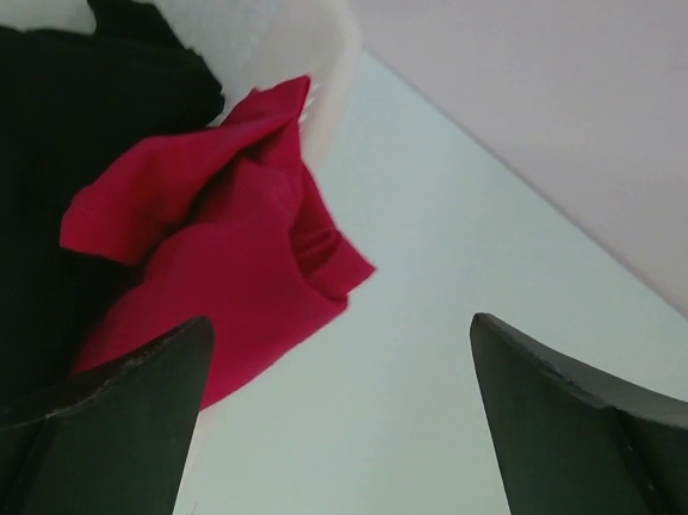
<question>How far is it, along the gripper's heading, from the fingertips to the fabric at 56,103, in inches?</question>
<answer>5.5 inches</answer>
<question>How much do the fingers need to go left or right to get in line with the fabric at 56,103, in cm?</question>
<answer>15.0 centimetres left</answer>
